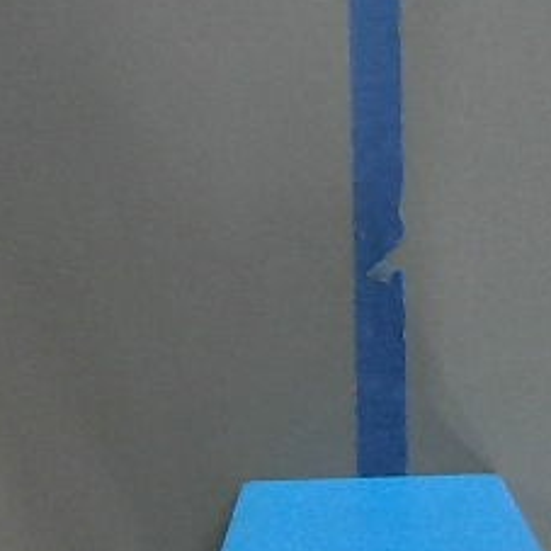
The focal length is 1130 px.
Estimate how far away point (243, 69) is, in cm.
22.0
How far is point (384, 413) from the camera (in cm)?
22.0
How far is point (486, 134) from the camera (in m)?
0.220
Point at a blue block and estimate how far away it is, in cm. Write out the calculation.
Pixel: (455, 527)
Edges: (222, 550), (522, 518)
Size in pixels = √((522 − 222)² + (550 − 518)²) = 302 px
Actual size ≈ 5.1 cm
Depth = focal length × actual size / size in pixels = 1130 × 5.1 / 302 = 19.1 cm
